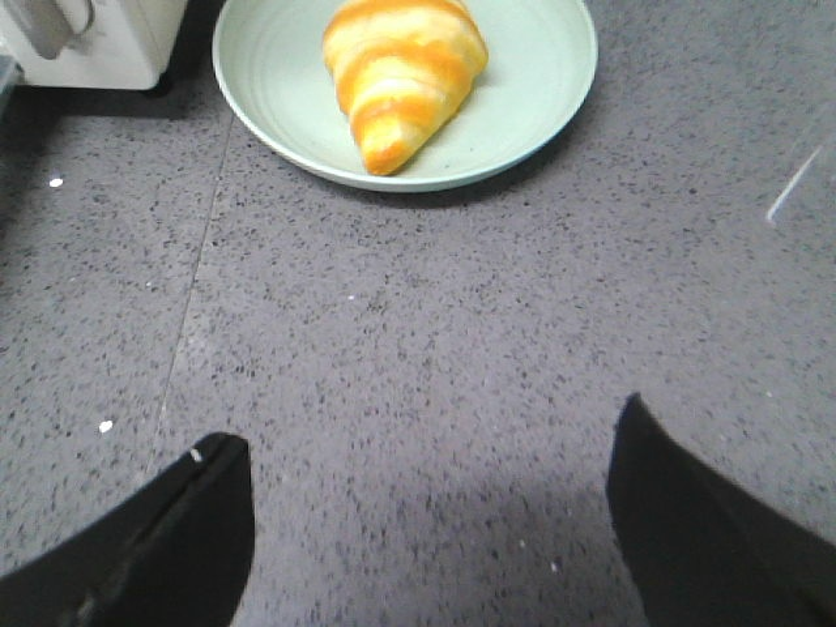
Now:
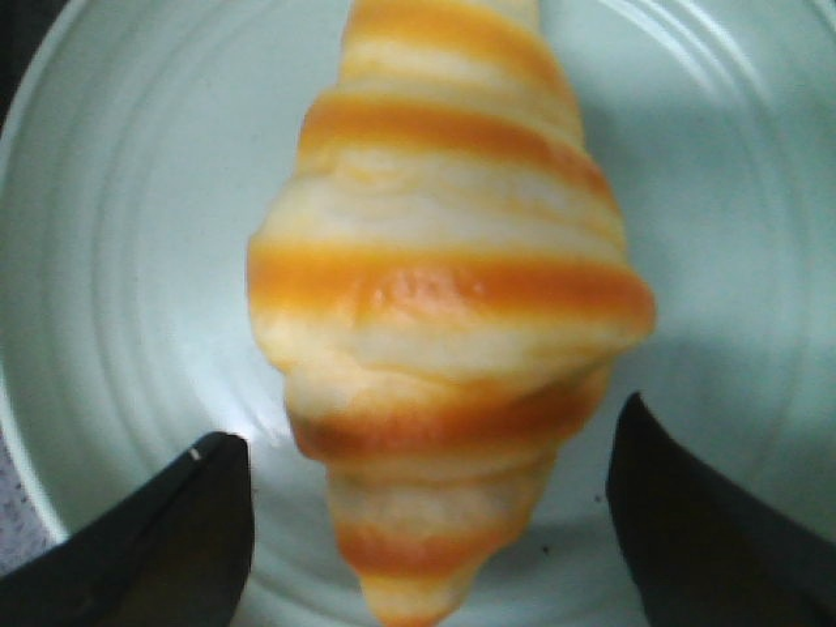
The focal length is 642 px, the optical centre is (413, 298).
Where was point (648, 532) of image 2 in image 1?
on the gripper
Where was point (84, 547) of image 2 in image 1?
on the gripper
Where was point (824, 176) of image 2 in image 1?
[562, 37]
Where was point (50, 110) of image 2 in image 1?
out of view
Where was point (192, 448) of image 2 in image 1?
on the gripper
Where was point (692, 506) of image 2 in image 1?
on the gripper
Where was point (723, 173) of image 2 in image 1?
[525, 47]
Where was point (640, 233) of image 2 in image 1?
[492, 69]
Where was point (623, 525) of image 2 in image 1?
on the gripper
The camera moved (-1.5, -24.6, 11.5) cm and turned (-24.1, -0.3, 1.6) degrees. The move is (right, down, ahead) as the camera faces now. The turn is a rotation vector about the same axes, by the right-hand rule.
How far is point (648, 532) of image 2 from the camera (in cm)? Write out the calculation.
Match in image 1: it moves with the camera, so can't triangulate
Depth by eye ≈ 9.9 cm
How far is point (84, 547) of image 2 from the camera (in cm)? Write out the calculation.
Match in image 1: it moves with the camera, so can't triangulate
Depth by eye ≈ 7.8 cm
